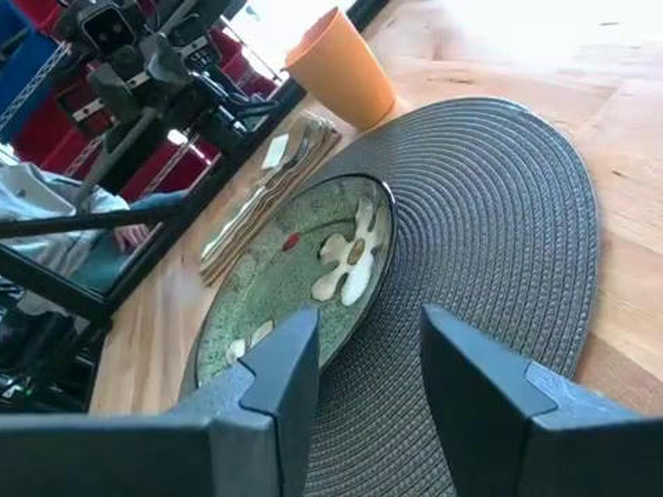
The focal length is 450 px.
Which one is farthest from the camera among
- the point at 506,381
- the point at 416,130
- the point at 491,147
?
the point at 416,130

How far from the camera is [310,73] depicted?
0.414 meters

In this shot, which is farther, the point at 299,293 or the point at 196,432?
the point at 299,293

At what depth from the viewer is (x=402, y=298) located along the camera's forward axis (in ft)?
0.911

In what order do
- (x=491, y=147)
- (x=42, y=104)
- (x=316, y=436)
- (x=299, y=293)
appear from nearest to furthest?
(x=316, y=436)
(x=491, y=147)
(x=299, y=293)
(x=42, y=104)

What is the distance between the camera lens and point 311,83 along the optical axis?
425mm

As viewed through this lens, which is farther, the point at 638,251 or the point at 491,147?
the point at 491,147

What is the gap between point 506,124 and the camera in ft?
1.006

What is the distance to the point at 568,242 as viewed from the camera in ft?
0.719

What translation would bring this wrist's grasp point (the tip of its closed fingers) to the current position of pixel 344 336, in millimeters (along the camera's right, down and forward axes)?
(-3, 32, 151)

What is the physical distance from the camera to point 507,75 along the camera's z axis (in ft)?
1.130

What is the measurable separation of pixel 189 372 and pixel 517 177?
327mm

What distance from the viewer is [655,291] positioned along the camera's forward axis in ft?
0.595

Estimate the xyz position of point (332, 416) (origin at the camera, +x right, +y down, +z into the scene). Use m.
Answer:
(0.000, 0.097, 0.259)

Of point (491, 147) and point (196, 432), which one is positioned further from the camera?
point (491, 147)

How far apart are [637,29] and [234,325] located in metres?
0.363

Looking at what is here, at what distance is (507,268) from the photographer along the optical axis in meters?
0.236

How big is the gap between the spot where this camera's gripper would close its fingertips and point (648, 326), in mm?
134

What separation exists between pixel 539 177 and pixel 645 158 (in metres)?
0.052

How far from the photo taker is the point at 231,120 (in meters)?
0.702

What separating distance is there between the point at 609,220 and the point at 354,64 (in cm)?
28.0

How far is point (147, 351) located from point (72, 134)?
206.1cm

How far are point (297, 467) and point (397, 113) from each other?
1.337 feet

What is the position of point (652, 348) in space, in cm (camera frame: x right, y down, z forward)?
(12.4, 3.9, 17.1)

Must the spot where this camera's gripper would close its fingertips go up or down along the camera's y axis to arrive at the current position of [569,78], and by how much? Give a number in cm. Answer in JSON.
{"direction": "up", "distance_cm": 13.1}

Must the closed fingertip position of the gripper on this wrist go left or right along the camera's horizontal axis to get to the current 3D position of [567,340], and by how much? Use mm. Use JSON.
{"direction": "right", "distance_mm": 91}

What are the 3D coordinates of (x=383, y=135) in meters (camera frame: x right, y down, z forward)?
(0.049, -0.107, 0.426)
